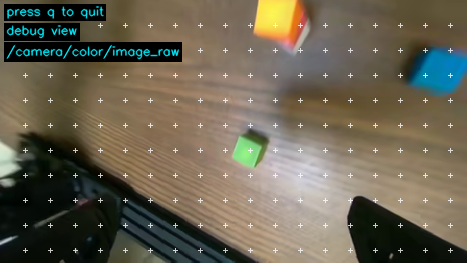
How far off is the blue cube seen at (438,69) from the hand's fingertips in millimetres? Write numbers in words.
One hundred eighty-three millimetres
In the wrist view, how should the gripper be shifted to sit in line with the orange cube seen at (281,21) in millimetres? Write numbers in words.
Thirty millimetres to the right, sixty-five millimetres up
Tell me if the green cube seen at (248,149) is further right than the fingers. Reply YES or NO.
YES
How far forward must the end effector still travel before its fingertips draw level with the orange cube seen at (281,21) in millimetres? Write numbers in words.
One hundred three millimetres
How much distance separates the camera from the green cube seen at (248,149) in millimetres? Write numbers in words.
Two hundred forty-three millimetres
